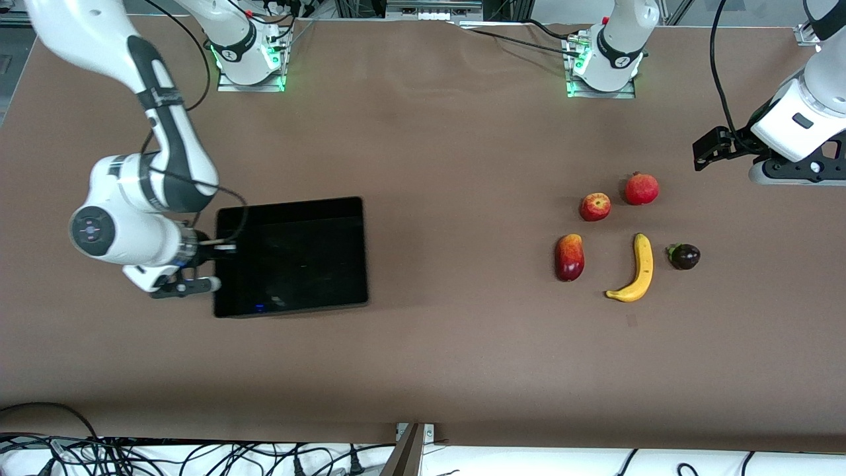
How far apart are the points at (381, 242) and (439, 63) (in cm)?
57.4
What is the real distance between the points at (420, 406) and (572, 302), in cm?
44.1
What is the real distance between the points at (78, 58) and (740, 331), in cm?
139.7
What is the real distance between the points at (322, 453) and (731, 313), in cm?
102.3
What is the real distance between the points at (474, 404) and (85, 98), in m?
1.374
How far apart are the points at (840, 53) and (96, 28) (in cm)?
88.6
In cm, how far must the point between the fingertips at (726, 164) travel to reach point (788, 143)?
21.5
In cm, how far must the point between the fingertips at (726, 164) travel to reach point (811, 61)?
23.1
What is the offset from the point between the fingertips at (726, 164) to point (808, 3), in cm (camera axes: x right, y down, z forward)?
-6.6, -14.0, -22.1
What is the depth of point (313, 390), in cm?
99.4
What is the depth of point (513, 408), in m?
0.981
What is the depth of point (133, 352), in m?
1.020
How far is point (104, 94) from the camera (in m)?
1.251
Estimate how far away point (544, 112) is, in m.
1.235
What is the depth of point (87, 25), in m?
0.580
